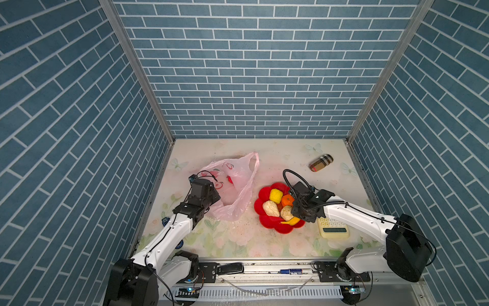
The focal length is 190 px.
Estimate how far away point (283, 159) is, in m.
1.134
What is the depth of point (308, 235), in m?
0.854
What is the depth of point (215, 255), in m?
0.798
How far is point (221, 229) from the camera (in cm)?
86.9
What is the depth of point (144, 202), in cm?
96.7
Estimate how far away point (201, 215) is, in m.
0.632
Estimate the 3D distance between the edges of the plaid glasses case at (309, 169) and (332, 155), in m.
0.171
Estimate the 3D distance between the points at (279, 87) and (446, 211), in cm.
83.7
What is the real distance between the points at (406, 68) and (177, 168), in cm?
123.1
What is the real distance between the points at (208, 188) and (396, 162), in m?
0.854
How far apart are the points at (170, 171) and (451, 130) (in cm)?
124.5
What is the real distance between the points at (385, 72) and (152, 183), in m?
1.343
